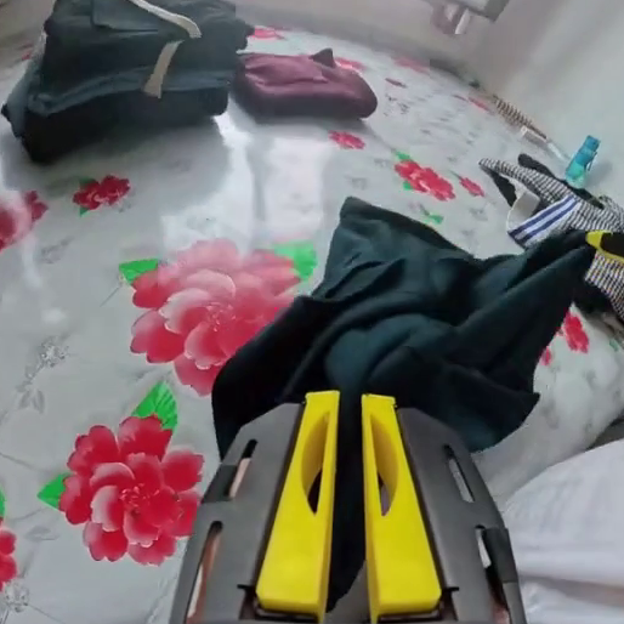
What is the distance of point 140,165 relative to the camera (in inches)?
18.99

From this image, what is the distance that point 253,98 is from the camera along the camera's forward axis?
2.066 ft

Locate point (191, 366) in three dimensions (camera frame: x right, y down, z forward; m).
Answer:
(-0.118, 0.048, 0.321)

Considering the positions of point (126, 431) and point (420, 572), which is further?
point (126, 431)

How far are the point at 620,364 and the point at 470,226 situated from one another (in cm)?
46.4

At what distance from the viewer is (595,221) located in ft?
2.304

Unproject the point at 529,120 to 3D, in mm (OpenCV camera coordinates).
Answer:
(1036, -1043, 1409)

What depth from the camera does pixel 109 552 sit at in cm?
20.5

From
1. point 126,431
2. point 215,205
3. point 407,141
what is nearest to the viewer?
point 126,431

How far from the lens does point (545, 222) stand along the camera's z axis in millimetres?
689

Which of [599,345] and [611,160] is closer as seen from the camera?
[599,345]

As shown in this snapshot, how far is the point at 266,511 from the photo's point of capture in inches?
2.75

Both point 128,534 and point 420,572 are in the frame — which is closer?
point 420,572

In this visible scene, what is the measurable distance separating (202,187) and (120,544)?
44.6 centimetres

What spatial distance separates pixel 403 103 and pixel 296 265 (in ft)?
2.803

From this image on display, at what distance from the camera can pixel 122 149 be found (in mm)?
499

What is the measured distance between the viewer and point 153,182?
46.4cm

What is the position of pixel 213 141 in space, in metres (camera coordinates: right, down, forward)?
(-0.172, -0.297, 0.557)

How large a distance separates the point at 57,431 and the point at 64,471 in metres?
0.038

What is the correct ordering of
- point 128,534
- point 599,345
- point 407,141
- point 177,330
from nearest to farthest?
1. point 128,534
2. point 177,330
3. point 599,345
4. point 407,141

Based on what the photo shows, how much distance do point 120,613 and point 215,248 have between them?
387 mm

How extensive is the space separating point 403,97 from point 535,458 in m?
1.111

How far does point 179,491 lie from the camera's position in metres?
0.252
